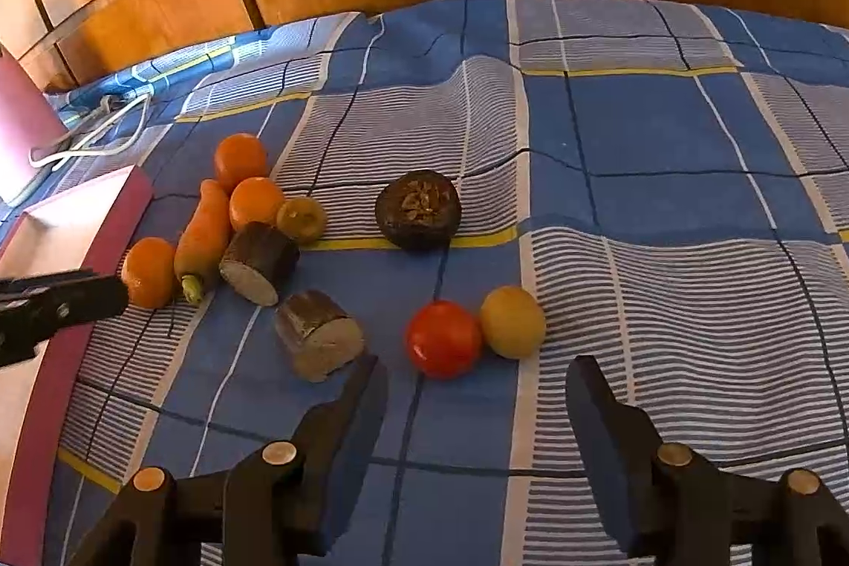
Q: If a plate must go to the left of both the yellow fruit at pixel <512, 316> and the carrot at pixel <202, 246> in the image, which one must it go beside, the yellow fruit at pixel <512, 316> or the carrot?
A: the carrot
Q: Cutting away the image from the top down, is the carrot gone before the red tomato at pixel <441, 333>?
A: yes
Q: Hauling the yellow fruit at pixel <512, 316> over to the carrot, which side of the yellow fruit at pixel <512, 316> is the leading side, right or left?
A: left
